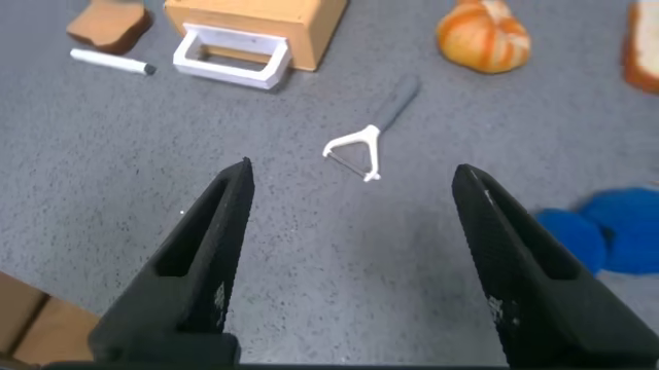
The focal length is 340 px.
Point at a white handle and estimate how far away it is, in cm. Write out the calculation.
Pixel: (204, 35)
Opposite edges: (228, 81), (236, 31)
Apparent size = √((236 - 228)² + (81 - 31)²) = 51 px
Real size ≈ 6.5 cm
Depth = focal length · real size / apparent size = 340 · 6.5 / 51 = 43.3 cm
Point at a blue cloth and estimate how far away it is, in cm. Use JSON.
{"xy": [575, 231], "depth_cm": 26.2}
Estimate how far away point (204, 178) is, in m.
0.390
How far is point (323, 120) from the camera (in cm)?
40.1
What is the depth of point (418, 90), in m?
0.400
